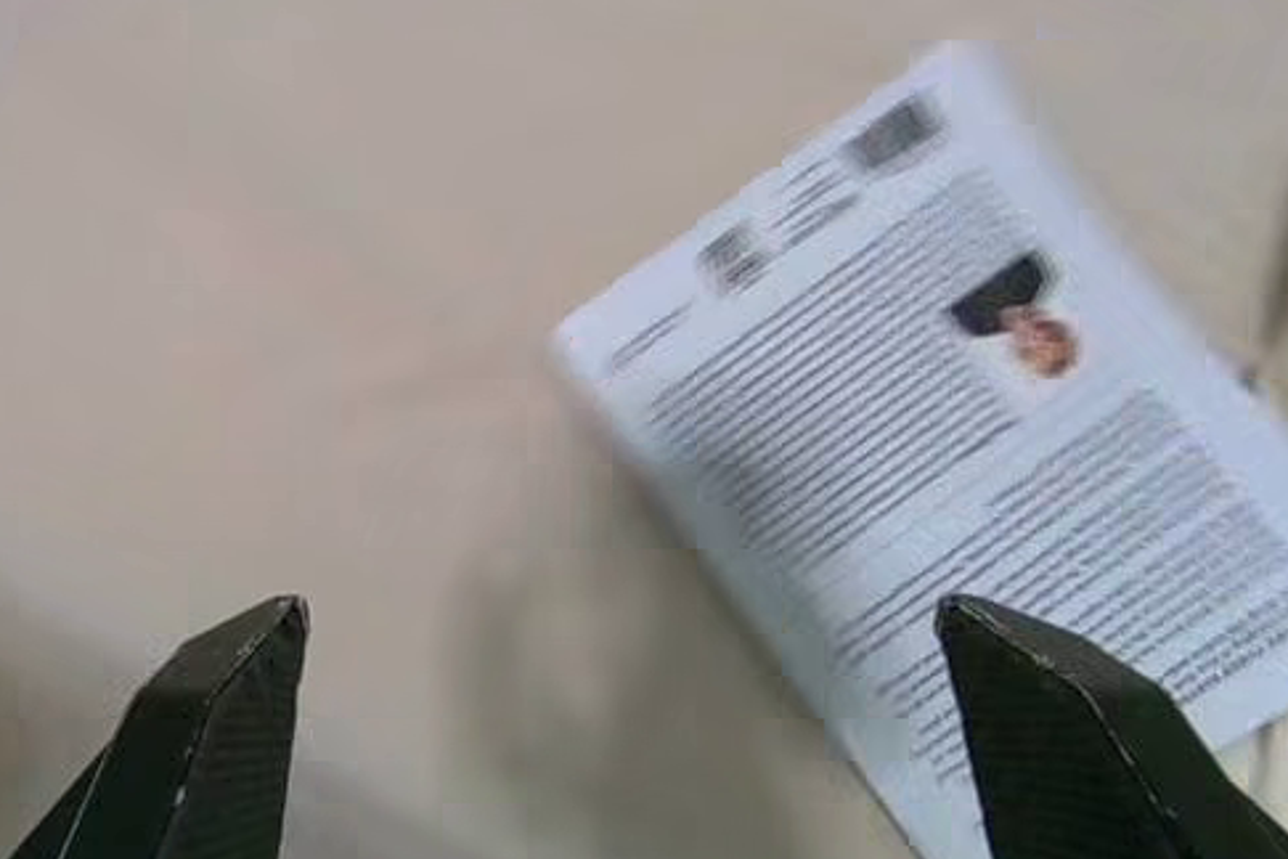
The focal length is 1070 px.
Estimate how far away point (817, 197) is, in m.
0.258
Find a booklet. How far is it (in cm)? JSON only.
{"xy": [894, 385], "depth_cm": 24.2}
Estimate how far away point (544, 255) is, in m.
0.265
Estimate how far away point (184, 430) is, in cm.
26.2
